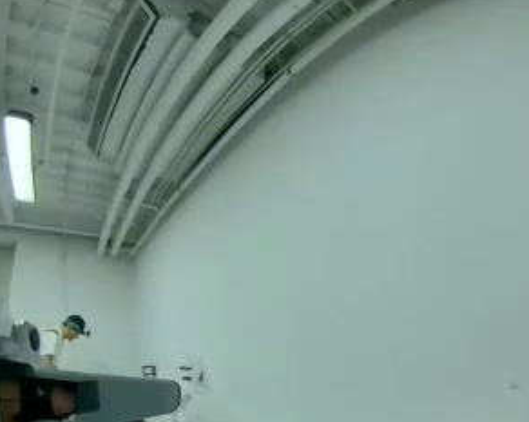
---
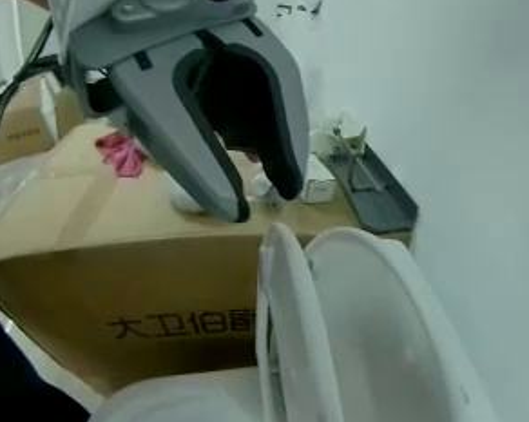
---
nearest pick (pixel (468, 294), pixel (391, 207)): pixel (468, 294)
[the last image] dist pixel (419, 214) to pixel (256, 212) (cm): 30.0
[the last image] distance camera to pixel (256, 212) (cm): 51.8
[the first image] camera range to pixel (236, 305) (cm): 140.8
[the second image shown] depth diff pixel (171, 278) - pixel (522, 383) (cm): 31.3
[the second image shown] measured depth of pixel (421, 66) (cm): 48.8
